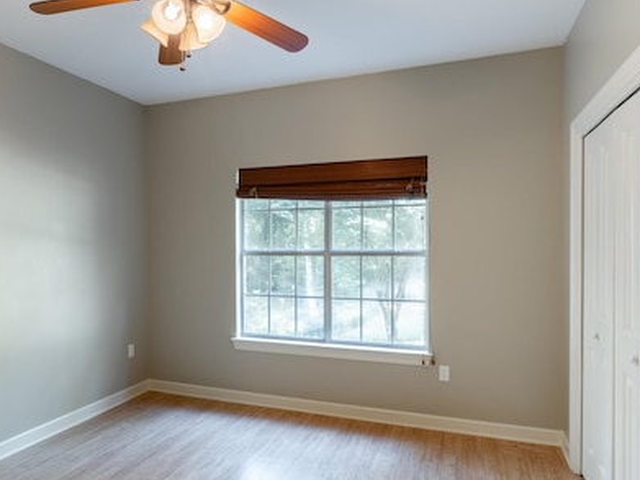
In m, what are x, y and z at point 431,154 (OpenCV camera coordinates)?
(0.79, -0.62, 3.43)

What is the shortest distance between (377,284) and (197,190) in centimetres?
178

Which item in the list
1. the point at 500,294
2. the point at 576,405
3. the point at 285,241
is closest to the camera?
the point at 576,405

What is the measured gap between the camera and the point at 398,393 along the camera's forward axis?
347 centimetres

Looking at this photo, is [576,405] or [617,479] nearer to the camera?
[617,479]

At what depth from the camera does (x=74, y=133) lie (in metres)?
3.32

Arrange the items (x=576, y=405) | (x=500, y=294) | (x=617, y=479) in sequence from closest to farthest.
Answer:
(x=617, y=479) < (x=576, y=405) < (x=500, y=294)

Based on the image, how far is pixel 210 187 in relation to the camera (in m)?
3.94

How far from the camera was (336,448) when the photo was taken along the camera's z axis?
302 centimetres

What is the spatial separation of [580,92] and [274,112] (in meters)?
2.12

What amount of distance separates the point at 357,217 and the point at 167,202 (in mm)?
1750

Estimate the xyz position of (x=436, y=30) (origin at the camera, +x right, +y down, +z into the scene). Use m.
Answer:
(0.68, -1.27, 2.88)

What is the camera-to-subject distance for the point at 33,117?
2972 millimetres

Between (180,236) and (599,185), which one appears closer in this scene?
(599,185)

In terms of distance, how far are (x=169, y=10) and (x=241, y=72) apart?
170cm

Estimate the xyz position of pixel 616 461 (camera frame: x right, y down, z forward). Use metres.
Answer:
(1.34, 1.02, 2.21)

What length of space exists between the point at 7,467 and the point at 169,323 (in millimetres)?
1700

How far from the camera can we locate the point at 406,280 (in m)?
3.57

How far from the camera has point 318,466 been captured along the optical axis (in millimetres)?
2759

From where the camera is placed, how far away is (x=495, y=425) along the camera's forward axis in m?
3.28

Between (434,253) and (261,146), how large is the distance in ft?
5.40

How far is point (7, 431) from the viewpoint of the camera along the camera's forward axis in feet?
8.88

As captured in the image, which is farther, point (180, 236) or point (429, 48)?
point (180, 236)
